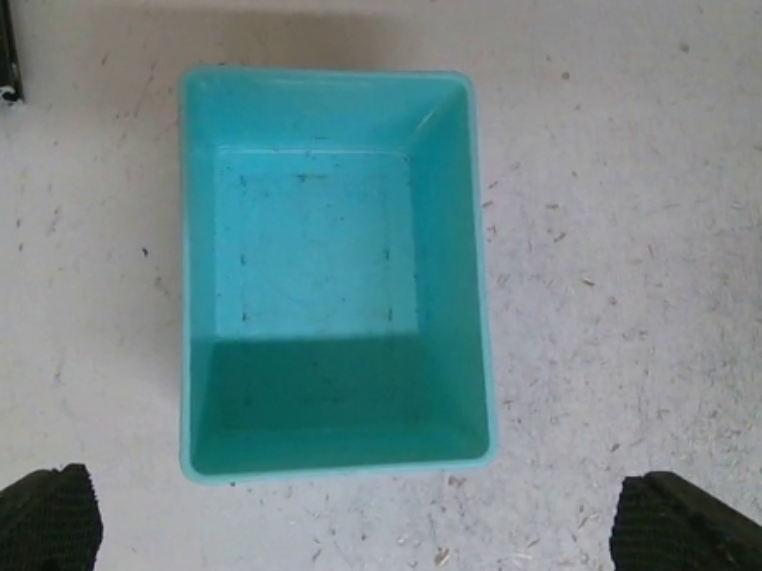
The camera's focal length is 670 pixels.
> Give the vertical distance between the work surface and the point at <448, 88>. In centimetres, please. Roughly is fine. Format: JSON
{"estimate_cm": 6}
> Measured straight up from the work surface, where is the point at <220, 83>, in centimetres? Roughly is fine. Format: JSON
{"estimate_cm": 6}
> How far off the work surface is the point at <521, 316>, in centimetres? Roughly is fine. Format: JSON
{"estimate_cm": 0}
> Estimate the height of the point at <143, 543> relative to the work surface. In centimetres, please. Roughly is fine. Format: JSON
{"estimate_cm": 0}
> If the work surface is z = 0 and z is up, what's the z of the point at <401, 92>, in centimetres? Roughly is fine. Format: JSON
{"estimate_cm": 5}
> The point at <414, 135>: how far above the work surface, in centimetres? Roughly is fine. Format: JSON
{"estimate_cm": 2}
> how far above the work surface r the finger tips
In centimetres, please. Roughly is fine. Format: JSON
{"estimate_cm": 21}
